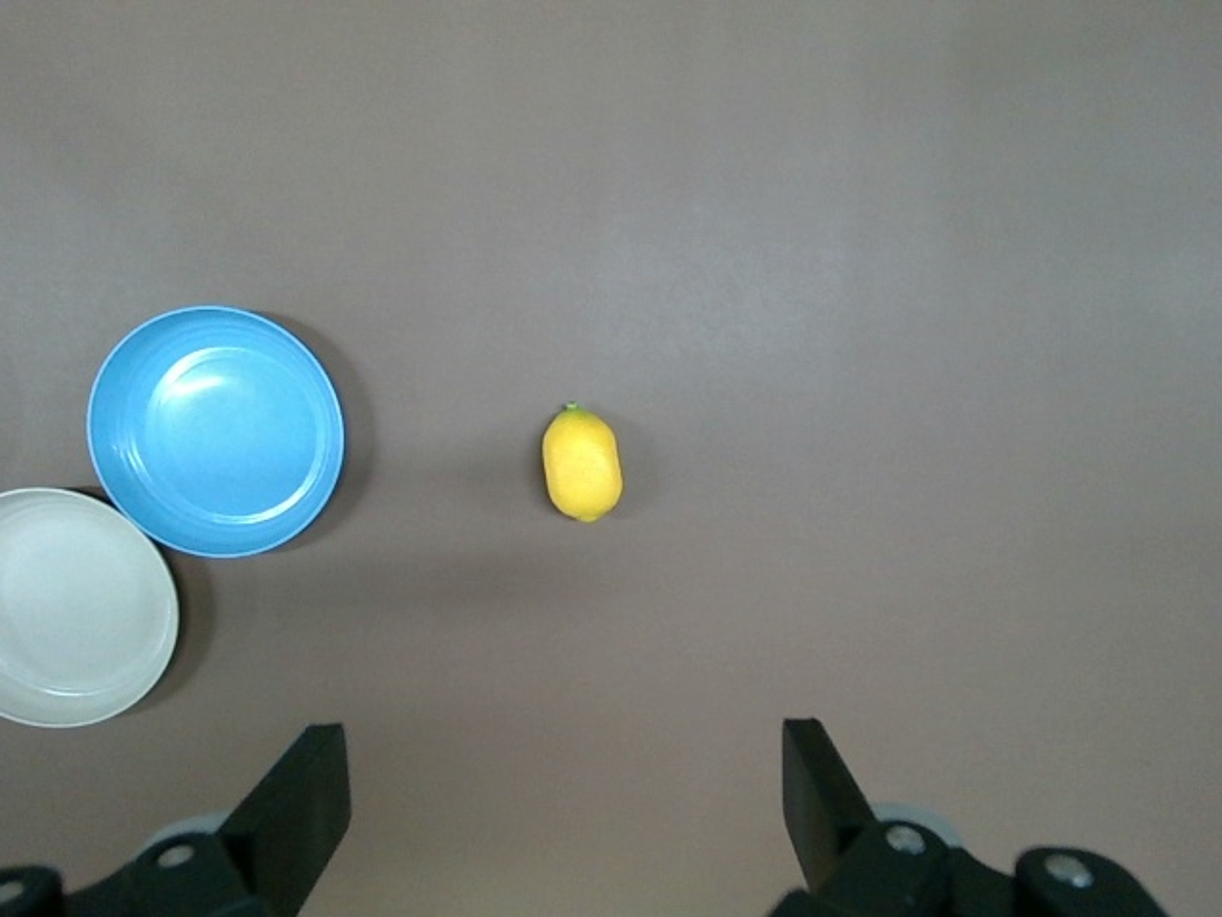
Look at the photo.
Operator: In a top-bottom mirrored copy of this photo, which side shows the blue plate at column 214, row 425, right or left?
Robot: left
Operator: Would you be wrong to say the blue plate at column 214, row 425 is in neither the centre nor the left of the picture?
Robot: yes
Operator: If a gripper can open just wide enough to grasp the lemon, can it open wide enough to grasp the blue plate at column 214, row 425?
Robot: no
